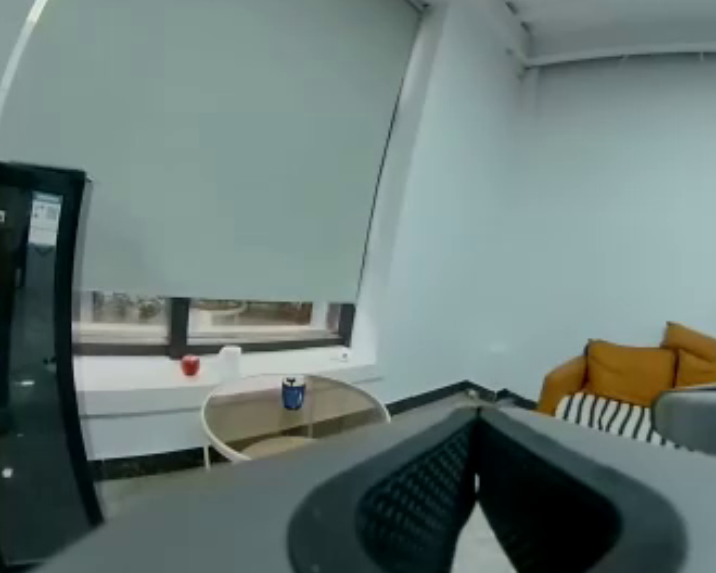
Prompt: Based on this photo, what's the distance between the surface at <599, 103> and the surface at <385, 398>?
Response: About 2.45 metres

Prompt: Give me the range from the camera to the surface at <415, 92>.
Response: About 1.65 metres

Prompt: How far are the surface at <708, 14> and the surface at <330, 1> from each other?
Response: About 2.26 metres

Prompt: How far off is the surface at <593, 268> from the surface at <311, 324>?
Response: About 1.87 metres

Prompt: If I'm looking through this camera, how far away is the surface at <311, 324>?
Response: About 2.19 metres

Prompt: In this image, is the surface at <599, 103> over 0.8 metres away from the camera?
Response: Yes

